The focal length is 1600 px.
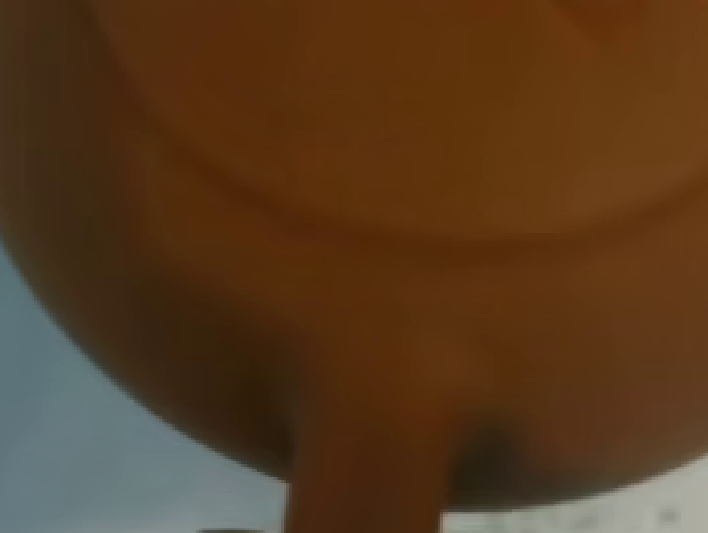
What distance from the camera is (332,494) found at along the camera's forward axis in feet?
0.326

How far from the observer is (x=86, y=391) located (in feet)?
0.719

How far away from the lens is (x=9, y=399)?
0.220 meters

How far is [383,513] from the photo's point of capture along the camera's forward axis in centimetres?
9.9

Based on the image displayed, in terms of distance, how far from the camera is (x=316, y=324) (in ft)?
0.339

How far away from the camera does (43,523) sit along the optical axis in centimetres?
22.1

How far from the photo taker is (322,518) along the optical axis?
0.325 ft

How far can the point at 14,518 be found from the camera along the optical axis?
0.221 m

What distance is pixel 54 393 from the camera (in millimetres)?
219
